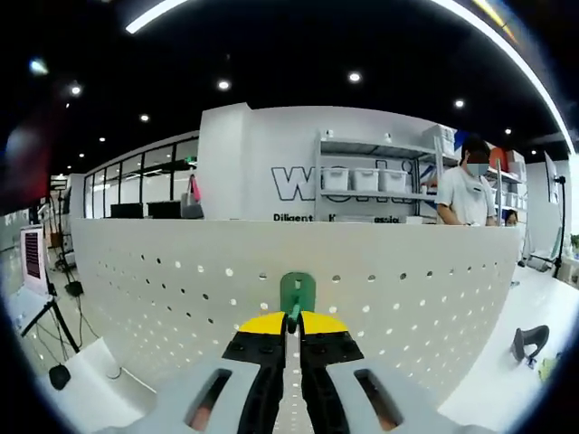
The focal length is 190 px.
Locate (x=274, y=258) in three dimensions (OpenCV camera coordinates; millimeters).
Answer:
(-12, 24, 130)

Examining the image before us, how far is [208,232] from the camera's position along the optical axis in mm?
133

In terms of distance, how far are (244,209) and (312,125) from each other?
59.31 inches

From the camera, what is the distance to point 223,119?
7.503 ft

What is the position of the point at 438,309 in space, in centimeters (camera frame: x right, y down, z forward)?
(13.1, 7.7, 12.2)

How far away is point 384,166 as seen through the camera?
2.363 metres

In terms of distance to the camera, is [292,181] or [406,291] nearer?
[406,291]

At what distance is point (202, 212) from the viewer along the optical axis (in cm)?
237.3

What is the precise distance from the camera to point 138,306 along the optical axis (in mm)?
158

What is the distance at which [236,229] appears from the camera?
13.1 centimetres

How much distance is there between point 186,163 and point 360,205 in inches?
122.45

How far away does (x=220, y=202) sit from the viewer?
93.37 inches

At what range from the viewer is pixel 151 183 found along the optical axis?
3260 millimetres

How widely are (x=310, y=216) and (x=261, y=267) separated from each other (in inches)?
95.55

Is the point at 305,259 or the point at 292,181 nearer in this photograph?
the point at 305,259

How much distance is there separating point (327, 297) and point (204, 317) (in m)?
0.110

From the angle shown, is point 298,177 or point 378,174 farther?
point 298,177

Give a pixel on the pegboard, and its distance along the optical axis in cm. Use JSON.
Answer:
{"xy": [181, 280], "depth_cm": 14.2}

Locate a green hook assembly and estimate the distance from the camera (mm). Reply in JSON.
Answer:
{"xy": [297, 294], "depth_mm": 128}

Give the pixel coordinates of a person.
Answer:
(466, 190)
